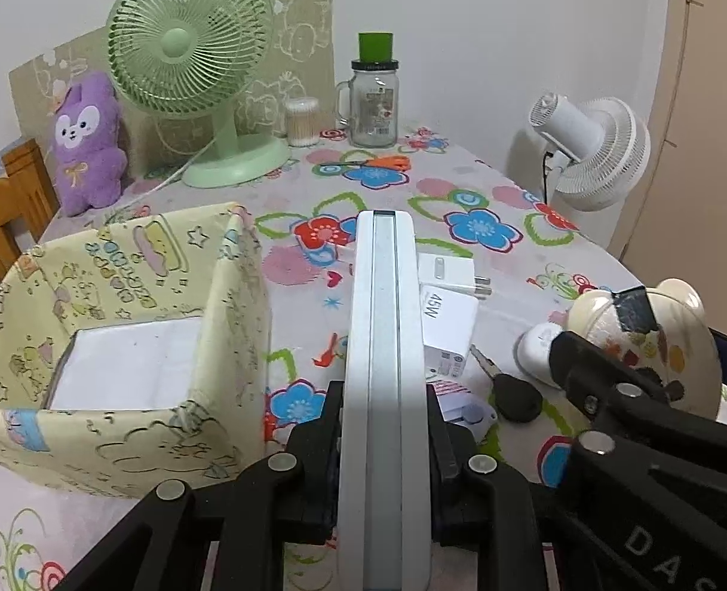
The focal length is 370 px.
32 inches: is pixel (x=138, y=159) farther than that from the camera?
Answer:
No
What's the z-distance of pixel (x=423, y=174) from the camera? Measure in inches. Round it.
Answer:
Around 18 inches
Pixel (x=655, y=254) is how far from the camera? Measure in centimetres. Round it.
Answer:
Around 99 centimetres
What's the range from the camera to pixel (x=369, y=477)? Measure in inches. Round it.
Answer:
Around 3 inches
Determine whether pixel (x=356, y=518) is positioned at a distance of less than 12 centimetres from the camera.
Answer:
Yes
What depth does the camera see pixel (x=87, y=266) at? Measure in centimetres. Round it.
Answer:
Around 22 centimetres
